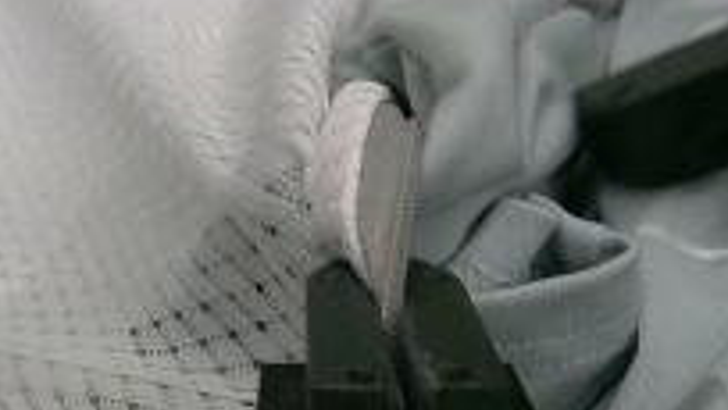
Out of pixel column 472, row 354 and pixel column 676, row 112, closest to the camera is pixel column 472, row 354.
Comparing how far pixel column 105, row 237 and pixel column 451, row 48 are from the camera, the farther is pixel column 105, row 237.
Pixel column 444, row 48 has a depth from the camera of 11.8 centimeters.
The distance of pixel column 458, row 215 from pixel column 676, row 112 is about 3.3 centimeters.
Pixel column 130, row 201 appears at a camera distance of 18.8 centimeters.
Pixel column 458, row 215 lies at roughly 12.0 centimeters from the camera.
